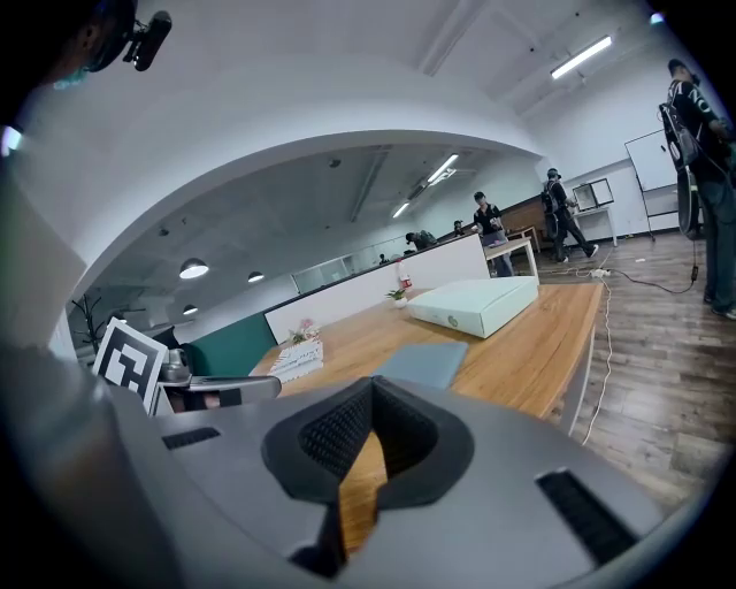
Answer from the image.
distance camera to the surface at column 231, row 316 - 4.26 m
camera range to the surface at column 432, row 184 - 4.31 m
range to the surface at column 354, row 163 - 3.15 m
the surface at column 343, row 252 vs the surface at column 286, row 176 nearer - the surface at column 286, row 176
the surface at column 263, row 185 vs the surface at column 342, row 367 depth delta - 2.24 m
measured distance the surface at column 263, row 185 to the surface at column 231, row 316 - 3.77 m
